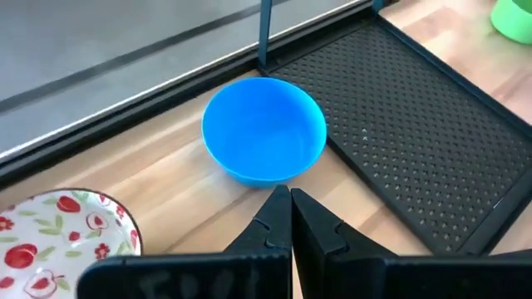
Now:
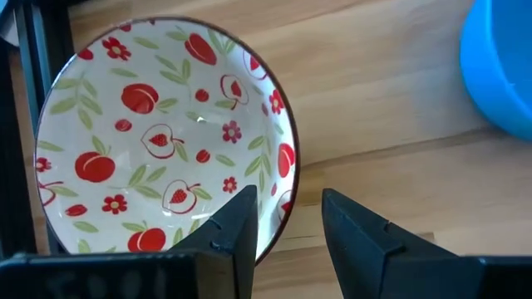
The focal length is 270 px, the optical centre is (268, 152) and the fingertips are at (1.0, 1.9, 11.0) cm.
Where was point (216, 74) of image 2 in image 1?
[82, 216]
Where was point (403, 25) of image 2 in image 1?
[190, 158]
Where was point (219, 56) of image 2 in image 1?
[81, 203]
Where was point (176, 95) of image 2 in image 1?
[53, 244]
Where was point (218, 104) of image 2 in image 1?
[87, 237]
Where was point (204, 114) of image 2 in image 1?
[79, 248]
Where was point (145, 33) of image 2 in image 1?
[26, 206]
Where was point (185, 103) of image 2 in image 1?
[62, 246]
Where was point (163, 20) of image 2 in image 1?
[40, 195]
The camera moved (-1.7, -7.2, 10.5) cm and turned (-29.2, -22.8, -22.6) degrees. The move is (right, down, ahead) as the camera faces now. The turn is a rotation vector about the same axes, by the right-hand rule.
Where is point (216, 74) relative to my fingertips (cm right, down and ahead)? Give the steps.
In image 1: (82, 216)
Lens distortion: small
Corrected for the turn = (82, 216) rotated by (29.2, 22.8, 22.6) degrees = (222, 28)
Disparity in y = 28 - 74 = -46 px
Pixels from centre = 28 - 152 = -124 px
Depth = (focal length * move down - pixels from centre * move ahead) / disparity = (270 * (-7.2) - (-124) * 10.5) / (-46) = (-1944 - (-1302)) / (-46) = -642 / (-46) = 14.0 cm
Right of the camera = (x - centre x) * depth / focal length = (216 - 268) * 14.0 / 270 = -2.7 cm
Down from the camera = (y - centre y) * depth / focal length = (74 - 152) * 14.0 / 270 = -4.0 cm
Offset = (right, down, depth) - fingertips = (-2.7, -4.0, 14.0) - (1.0, 1.9, 11.0) = (-3.7, -5.9, 3.0) cm
Is that point where the fingertips would close? no
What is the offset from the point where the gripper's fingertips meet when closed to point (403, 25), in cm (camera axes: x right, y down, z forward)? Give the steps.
In image 1: (190, 158)
Lens distortion: small
Corrected for the turn = (190, 158) rotated by (29.2, 22.8, 22.6) degrees = (330, 0)
Disparity in x = 330 - 403 = -73 px
Pixels from centre = 330 - 268 = 62 px
Depth = (focal length * move right - pixels from centre * move ahead) / disparity = (270 * (-1.7) - 62 * 10.5) / (-73) = (-459 - 651) / (-73) = -1110 / (-73) = 15.2 cm
Right of the camera = (x - centre x) * depth / focal length = (403 - 268) * 15.2 / 270 = 7.6 cm
Down from the camera = (y - centre y) * depth / focal length = (25 - 152) * 15.2 / 270 = -7.1 cm
Offset = (right, down, depth) - fingertips = (7.6, -7.1, 15.2) - (1.0, 1.9, 11.0) = (6.6, -9.0, 4.2) cm
Is that point where the fingertips would close? no
